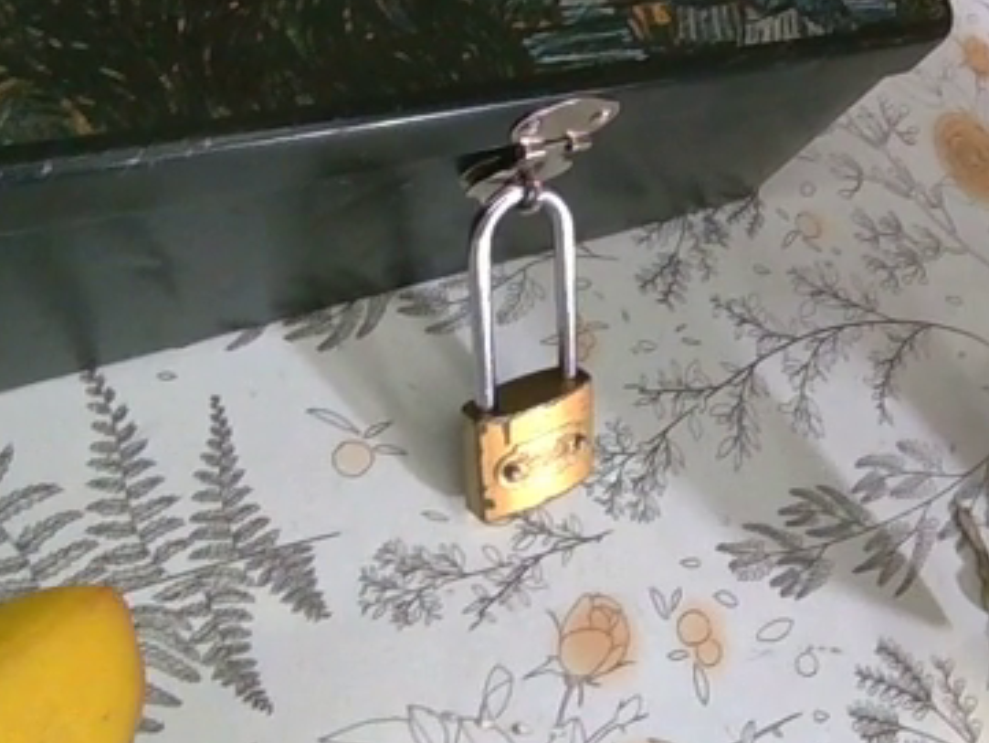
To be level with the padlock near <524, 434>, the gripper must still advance 11.3 cm.
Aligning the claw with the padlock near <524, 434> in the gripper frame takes 2.8 cm to the left and 6.2 cm down.
